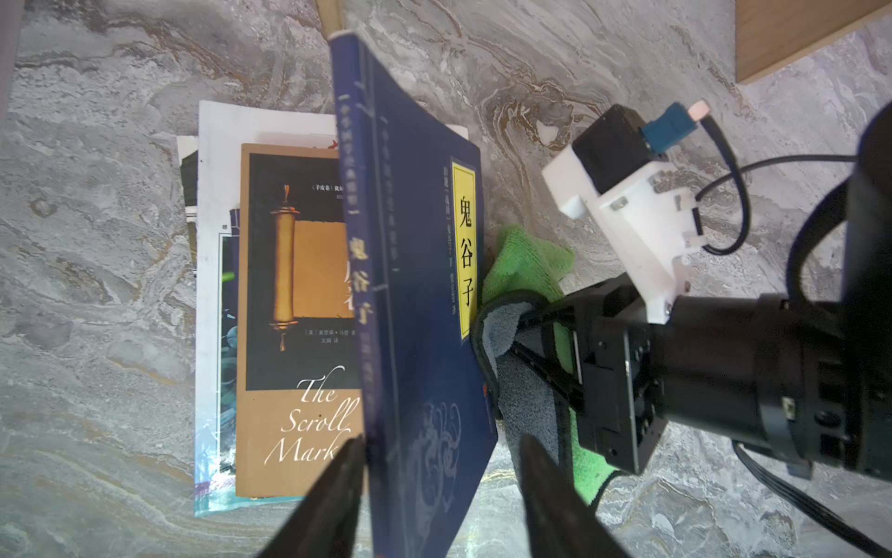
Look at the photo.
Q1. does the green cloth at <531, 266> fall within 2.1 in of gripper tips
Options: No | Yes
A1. No

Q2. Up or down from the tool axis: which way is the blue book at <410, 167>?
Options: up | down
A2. up

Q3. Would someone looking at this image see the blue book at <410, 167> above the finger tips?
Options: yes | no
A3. yes

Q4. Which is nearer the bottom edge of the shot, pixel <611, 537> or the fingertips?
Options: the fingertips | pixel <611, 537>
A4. pixel <611, 537>

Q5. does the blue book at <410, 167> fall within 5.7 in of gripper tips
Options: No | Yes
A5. Yes

